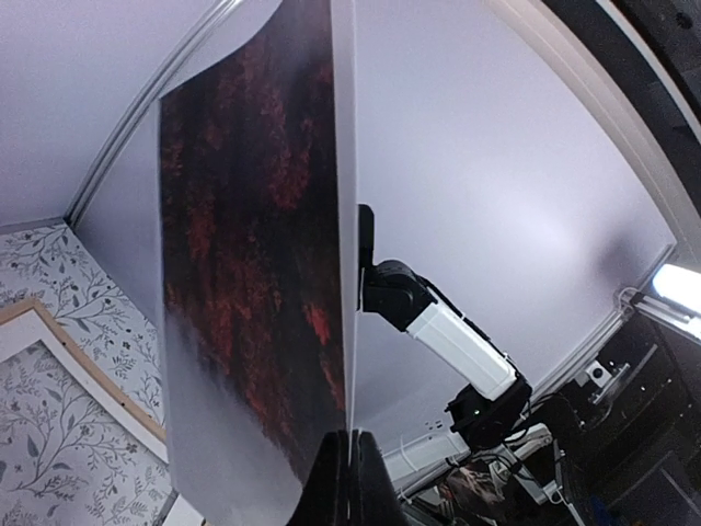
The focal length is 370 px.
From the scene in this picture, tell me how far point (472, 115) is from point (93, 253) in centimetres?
87.2

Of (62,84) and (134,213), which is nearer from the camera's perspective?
(62,84)

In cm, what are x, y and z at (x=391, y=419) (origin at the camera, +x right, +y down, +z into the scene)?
(9.7, 34.9, 75.4)

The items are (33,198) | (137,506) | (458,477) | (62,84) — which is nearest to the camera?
(137,506)

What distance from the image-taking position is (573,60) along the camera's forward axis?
1.632m

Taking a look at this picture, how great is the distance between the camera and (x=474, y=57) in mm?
621

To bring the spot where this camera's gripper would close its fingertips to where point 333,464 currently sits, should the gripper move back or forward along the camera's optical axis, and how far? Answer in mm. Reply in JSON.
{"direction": "back", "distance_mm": 20}

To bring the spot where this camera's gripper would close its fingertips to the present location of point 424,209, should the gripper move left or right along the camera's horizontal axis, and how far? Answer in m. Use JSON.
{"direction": "right", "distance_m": 0.142}

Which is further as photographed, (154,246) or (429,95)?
(154,246)

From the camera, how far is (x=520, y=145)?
0.642 meters

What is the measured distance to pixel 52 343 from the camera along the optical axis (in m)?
0.428

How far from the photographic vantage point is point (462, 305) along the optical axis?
698mm

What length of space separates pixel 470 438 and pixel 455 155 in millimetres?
484

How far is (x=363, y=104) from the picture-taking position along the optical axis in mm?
650

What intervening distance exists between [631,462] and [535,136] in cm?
350.1

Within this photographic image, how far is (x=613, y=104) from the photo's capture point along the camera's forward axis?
165.8 centimetres

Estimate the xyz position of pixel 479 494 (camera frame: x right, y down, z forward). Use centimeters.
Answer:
(38.8, 69.5, 89.8)

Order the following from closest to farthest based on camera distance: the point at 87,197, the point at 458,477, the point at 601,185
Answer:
the point at 601,185
the point at 87,197
the point at 458,477

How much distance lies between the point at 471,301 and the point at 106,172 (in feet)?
2.696

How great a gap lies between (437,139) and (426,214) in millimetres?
141

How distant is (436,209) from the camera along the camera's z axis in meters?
0.674

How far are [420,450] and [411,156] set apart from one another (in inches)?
19.65

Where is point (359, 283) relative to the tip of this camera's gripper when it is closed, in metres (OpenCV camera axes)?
(0.015, -0.022, 0.337)

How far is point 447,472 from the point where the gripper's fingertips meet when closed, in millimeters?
817

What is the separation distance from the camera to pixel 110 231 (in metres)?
0.722

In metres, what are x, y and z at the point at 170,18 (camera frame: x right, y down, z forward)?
(-0.321, -0.435, 0.529)

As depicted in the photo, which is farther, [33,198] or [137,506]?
[33,198]
